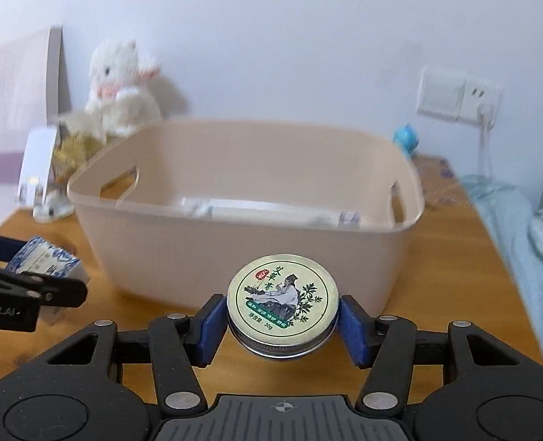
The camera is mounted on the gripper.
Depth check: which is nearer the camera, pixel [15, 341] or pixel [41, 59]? pixel [15, 341]
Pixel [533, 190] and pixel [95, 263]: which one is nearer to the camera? pixel [95, 263]
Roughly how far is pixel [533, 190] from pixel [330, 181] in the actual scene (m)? 0.581 m
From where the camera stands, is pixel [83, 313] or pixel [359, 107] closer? pixel [83, 313]
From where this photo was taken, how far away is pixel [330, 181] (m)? 0.402 m
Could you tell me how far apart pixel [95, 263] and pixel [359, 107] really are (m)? 0.525 m
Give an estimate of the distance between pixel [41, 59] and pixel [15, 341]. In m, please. 0.651 m
